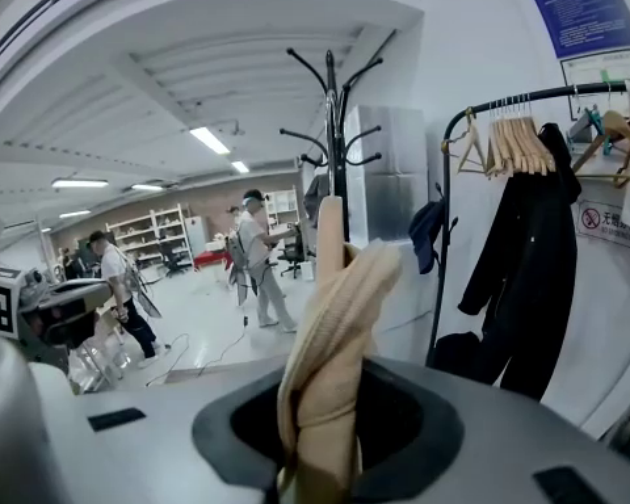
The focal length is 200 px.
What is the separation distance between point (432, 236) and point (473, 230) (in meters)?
0.30

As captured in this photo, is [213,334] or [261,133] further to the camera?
[261,133]

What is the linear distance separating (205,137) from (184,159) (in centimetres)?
237.8

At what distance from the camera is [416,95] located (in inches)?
35.15

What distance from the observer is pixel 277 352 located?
78.40 inches

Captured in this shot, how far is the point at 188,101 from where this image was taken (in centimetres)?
176.9

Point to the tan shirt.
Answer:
(332, 339)

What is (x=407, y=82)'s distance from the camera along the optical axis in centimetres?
93.1

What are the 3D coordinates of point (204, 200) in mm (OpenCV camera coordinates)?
(-2872, -1328, 4763)

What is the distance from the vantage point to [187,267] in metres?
5.24

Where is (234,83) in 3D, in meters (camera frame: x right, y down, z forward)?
(-0.888, -1.764, 1.671)

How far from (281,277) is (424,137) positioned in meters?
3.79

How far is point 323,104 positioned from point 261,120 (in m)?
1.01

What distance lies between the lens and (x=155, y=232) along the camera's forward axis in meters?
4.96

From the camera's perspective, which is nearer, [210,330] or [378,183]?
[378,183]

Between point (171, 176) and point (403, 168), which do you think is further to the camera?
point (171, 176)

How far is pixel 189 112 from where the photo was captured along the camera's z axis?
1.99 metres

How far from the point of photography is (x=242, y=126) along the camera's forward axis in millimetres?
2866
